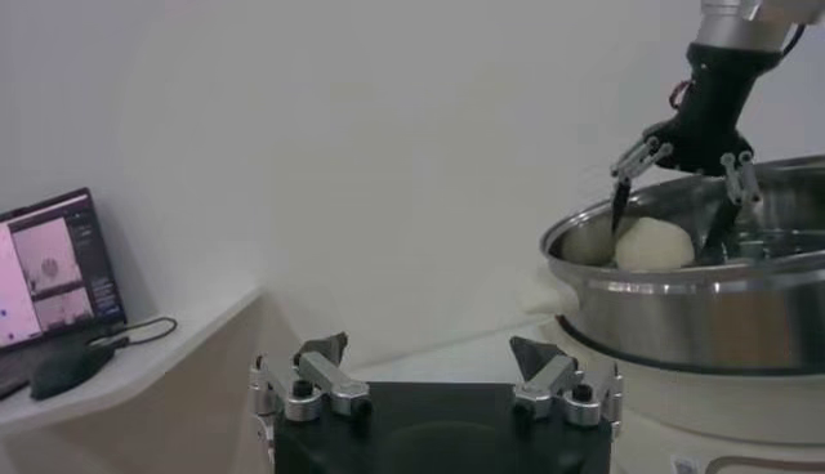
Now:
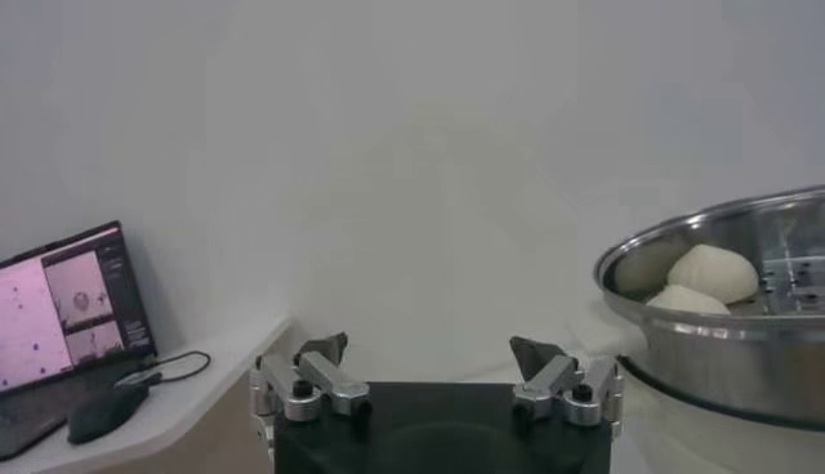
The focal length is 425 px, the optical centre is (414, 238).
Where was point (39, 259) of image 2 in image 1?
[6, 224]
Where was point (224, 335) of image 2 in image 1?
[194, 304]
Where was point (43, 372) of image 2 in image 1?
[11, 338]
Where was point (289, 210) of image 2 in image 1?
[260, 182]
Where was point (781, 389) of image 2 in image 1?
[686, 339]
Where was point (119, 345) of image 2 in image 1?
[88, 313]
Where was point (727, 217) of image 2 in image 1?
[669, 193]
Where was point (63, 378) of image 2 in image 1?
[32, 344]
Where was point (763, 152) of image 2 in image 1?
hidden
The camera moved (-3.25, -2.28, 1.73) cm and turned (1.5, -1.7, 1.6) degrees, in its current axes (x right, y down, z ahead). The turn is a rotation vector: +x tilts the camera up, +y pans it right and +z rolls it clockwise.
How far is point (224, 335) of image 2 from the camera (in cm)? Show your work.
Match in image 1: (194, 304)
Lens distortion: small
Corrected for the turn = (194, 304) rotated by (-1.5, 1.7, -1.6) degrees = (211, 320)
Disparity in y = 320 − 335 = -15 px
Pixels from centre = 320 − 238 = 82 px
Depth = (focal length × move down − pixels from centre × move ahead) / disparity = (425 × (-2.28) − 82 × 1.73) / (-15) = (-969 − 141.86) / (-15) = -1110.86 / (-15) = 74.1 cm
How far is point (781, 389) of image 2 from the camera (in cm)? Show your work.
Match in image 1: (686, 339)
Lens distortion: small
Corrected for the turn = (686, 339) rotated by (-1.5, 1.7, -1.6) degrees = (709, 345)
Disparity in x = 709 − 781 = -72 px
Pixels from centre = 709 − 414 = 295 px
Depth = (focal length × move right − pixels from centre × move ahead) / disparity = (425 × (-3.25) − 295 × 1.73) / (-72) = (-1381.25 − 510.35) / (-72) = -1891.6 / (-72) = 26.3 cm
